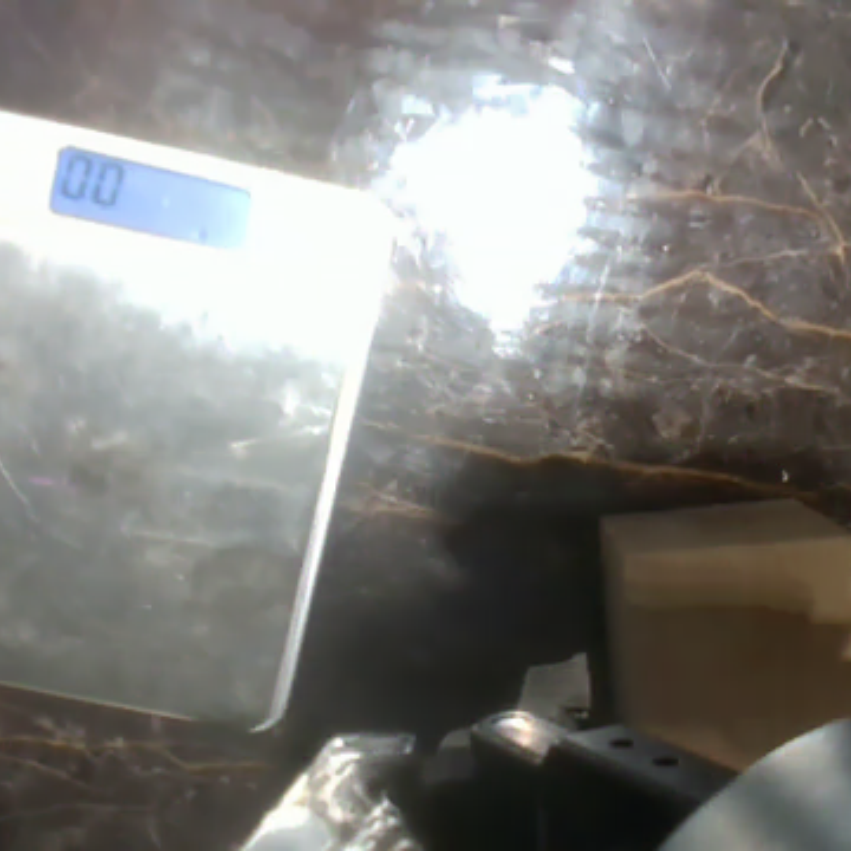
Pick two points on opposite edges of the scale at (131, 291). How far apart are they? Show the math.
True span: about 12.5 cm
Edge pixels: (46, 690), (161, 147)
Apparent span = sqrt((161 - 46)^2 + (690 - 147)^2) = 555 px
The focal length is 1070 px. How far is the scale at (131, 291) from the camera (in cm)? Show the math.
Depth = focal length * true span / apparent span = 1070 * 12.5 / 555 = 24.1 cm
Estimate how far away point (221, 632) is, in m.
0.245
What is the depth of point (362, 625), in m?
0.259
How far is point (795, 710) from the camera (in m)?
0.215
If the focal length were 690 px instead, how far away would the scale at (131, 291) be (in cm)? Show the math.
Depth = focal length * true span / apparent span = 690 * 12.5 / 555 = 15.5 cm
